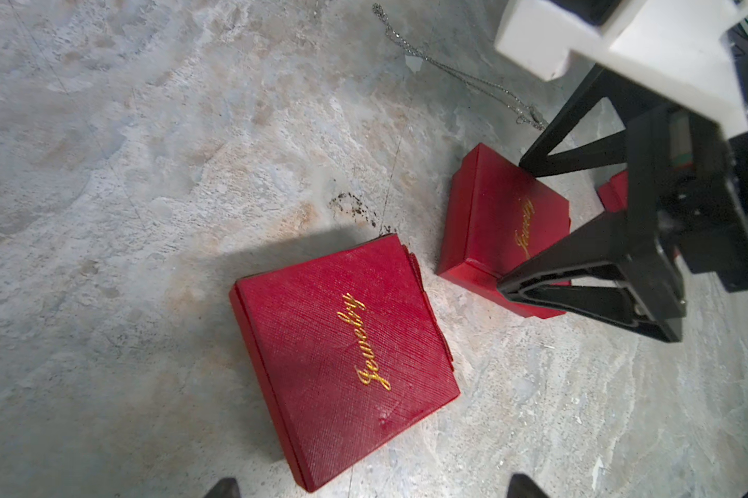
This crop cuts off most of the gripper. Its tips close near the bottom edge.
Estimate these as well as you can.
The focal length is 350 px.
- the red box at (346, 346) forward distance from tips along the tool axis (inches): 2.6
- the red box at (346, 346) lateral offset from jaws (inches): left by 0.5
